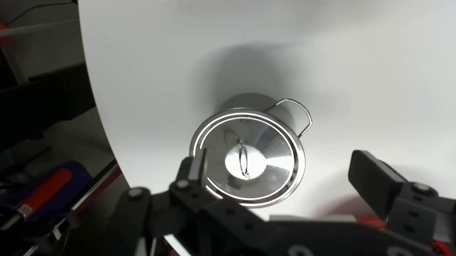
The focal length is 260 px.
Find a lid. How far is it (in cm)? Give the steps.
Position in the image: (252, 144)
Edges: (192, 139), (303, 174)
Size in the image = √((303 - 192)² + (174 - 139)²) = 116 px
Real size ≈ 9.6 cm
Depth = focal length × real size / size in the image = 260 × 9.6 / 116 = 21.5 cm
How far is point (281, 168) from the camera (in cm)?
21.4
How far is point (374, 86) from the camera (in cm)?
24.7
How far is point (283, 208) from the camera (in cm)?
32.7
